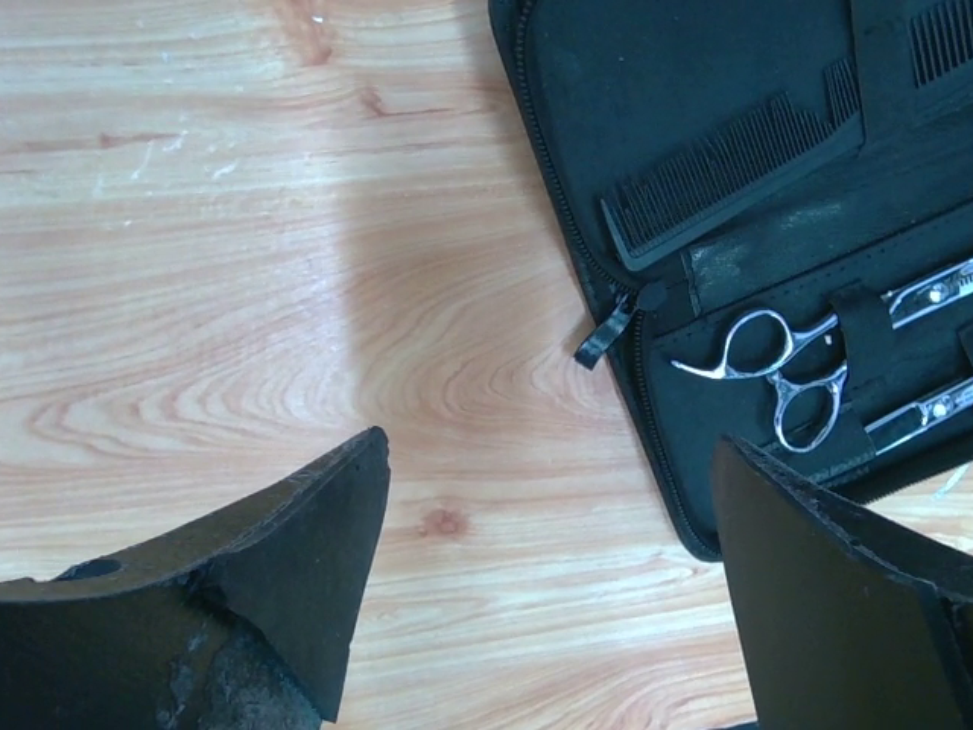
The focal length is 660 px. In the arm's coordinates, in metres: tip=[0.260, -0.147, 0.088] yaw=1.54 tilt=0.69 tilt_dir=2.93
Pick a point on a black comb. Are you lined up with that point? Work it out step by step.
Black comb: pixel (669, 204)
Going straight down, the gripper lands at: (514, 372)
Gap right in the image ≈ 0.046 m
Gap up in the image ≈ 0.056 m
Image right, in the arm's axes = (cos(yaw), sin(yaw)) = (cos(1.54), sin(1.54)) = (0.031, 1.000)
Image up, in the arm's axes = (-sin(yaw), cos(yaw)) = (-1.000, 0.031)
Move = gap right × image right + gap up × image up = 0.046 × (0.031, 1.000) + 0.056 × (-1.000, 0.031) = (-0.055, 0.048) m
New position = tip + move = (0.260, -0.147) + (-0.055, 0.048) = (0.205, -0.099) m
Distance to move = √((-0.055)² + 0.048²) = 0.073 m
Lined up (within 0.02 m)? 0.073 ≥ 0.02, so no
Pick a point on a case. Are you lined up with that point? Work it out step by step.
Case: pixel (805, 151)
Going straight down, the gripper lands at: (514, 372)
Gap right in the image ≈ 0.090 m
Gap up in the image ≈ 0.074 m
Image right, in the arm's axes = (cos(yaw), sin(yaw)) = (cos(1.54), sin(1.54)) = (0.031, 1.000)
Image up, in the arm's axes = (-sin(yaw), cos(yaw)) = (-1.000, 0.031)
Move = gap right × image right + gap up × image up = 0.090 × (0.031, 1.000) + 0.074 × (-1.000, 0.031) = (-0.071, 0.092) m
New position = tip + move = (0.260, -0.147) + (-0.071, 0.092) = (0.189, -0.055) m
Distance to move = √((-0.071)² + 0.092²) = 0.116 m
Lined up (within 0.02 m)? 0.116 ≥ 0.02, so no
